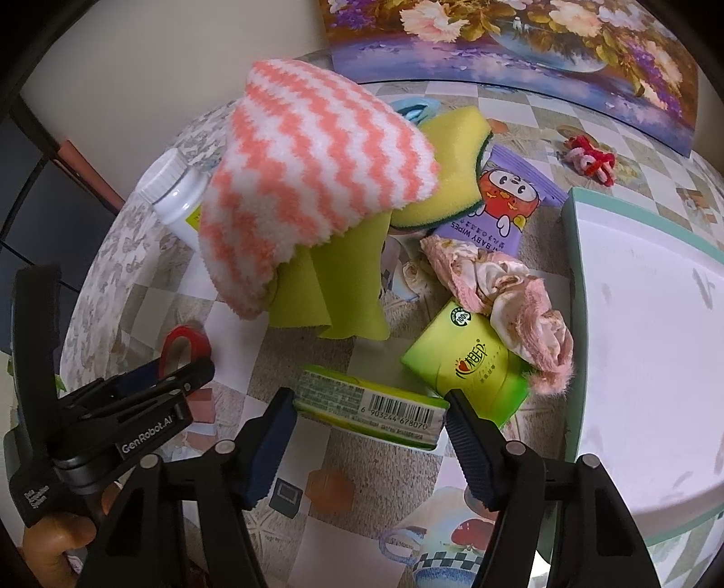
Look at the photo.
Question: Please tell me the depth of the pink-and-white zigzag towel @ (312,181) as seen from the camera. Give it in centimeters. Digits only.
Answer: 9.3

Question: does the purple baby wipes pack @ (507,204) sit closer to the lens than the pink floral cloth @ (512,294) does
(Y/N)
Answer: N.

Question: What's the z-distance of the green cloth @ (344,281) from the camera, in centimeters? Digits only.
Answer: 12.1

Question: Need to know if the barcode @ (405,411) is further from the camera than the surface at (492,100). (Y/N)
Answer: N.

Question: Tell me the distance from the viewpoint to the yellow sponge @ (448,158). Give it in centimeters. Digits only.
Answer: 13.4

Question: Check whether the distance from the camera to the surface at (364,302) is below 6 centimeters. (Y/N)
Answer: N.

